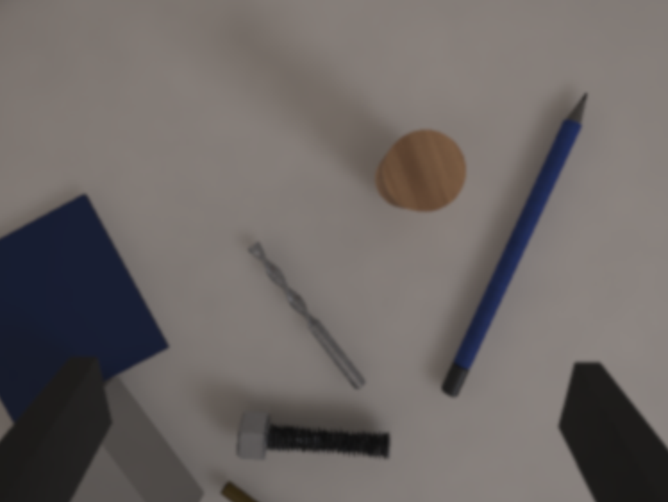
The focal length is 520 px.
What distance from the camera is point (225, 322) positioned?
0.241m

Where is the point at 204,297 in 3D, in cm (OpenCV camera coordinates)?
(-5.9, 2.1, 24.0)

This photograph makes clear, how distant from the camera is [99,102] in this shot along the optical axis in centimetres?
23.3

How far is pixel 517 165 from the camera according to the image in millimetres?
228

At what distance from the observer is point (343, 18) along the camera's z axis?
0.737ft

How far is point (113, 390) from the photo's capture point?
0.774ft

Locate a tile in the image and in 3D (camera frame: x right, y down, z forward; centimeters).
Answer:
(49, 304), at (-12.9, 2.4, 23.9)

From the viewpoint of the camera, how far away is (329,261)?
23.6 centimetres

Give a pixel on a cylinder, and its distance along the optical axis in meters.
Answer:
(422, 172), 0.164 meters

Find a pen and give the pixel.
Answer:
[513, 251]

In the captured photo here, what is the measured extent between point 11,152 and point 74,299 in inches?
2.84

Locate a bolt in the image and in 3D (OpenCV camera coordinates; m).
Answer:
(299, 438), at (-0.015, 0.082, 0.232)

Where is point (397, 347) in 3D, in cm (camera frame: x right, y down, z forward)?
(2.9, 4.4, 23.9)

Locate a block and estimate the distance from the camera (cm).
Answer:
[127, 495], 21.1 cm

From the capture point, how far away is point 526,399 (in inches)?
9.42

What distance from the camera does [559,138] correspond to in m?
0.220

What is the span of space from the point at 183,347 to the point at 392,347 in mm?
96
